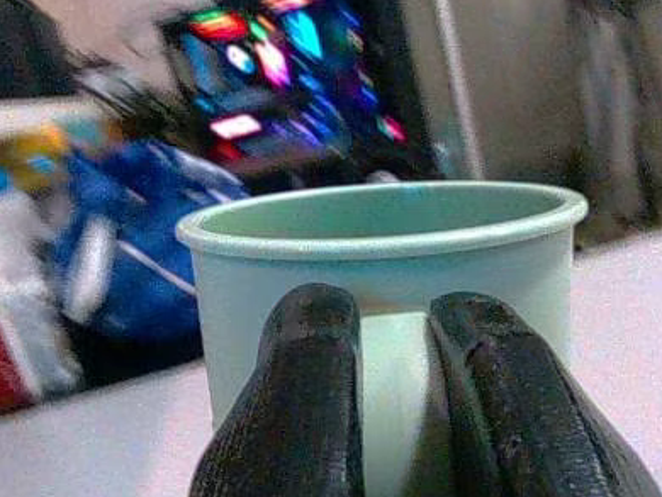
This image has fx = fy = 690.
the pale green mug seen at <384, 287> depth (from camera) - 4.4 inches.
